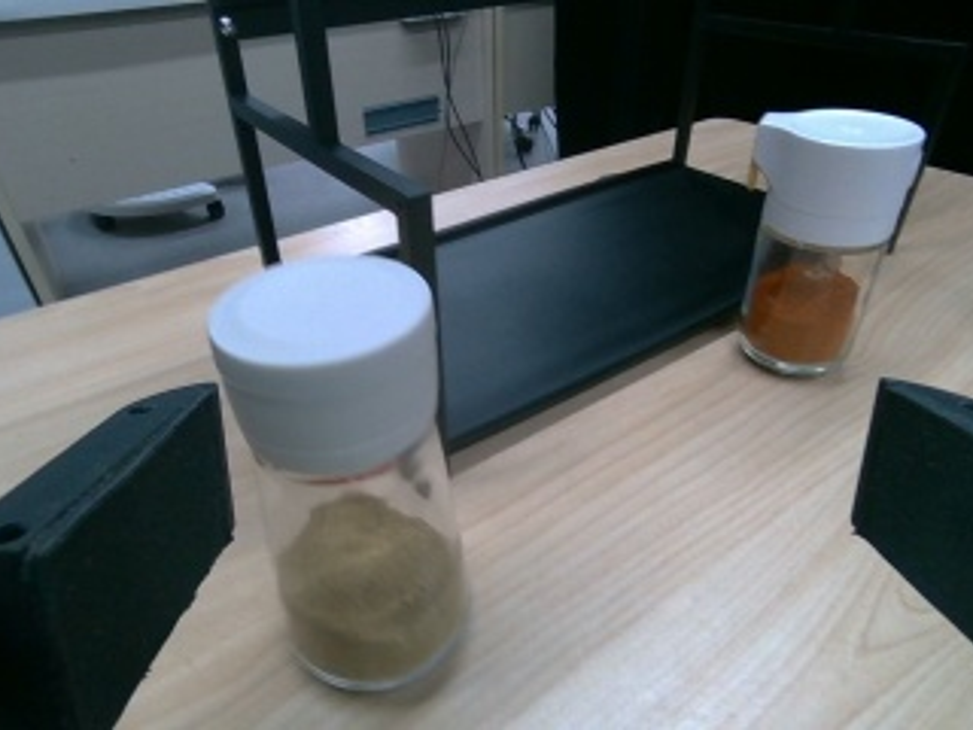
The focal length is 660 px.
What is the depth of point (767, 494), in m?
0.32
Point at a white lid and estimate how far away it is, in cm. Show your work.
Position in the image: (323, 330)
Edges: (222, 374), (434, 359)
Size in the image = sqrt((434 - 222)^2 + (374 - 359)^2) = 213 px
Physical size ≈ 5.8 cm
Distance from the camera = focal length * physical size / size in the image = 660 * 5.8 / 213 = 18.0 cm
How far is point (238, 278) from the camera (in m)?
0.55
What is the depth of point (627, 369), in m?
0.41
